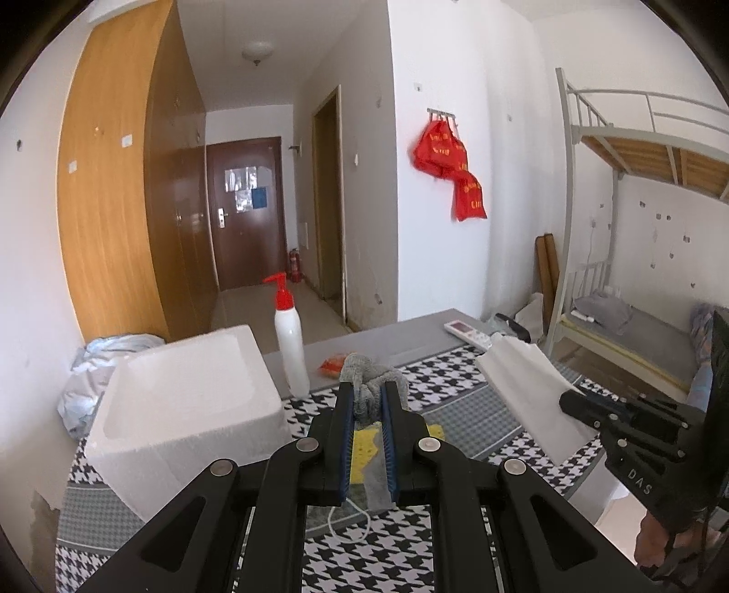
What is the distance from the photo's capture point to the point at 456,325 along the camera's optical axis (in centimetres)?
63.0

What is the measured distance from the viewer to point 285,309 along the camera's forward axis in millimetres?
395

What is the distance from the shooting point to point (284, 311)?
15.53 inches

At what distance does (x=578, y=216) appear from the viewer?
1585mm

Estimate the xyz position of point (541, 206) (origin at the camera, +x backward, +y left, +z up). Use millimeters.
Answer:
(-1855, -1444, 911)

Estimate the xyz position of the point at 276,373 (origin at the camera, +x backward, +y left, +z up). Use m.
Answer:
(-0.500, 0.168, -0.104)

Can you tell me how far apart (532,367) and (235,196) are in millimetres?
3860

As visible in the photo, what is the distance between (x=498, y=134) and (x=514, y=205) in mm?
539

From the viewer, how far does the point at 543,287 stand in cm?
204.2

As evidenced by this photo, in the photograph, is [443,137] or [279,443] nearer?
[279,443]

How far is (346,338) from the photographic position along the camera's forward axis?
0.623 m

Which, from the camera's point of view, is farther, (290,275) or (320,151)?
(290,275)

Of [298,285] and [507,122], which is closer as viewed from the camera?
[507,122]

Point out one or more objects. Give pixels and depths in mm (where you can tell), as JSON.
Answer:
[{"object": "open white foam box", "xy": [182, 392], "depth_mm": 195}, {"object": "orange packet", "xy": [332, 364], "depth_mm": 493}, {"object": "grey cloth", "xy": [371, 377]}]

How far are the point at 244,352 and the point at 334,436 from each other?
20.5 centimetres

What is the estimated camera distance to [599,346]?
3.416ft

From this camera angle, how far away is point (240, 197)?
10.460 feet

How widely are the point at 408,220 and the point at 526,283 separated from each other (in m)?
1.310
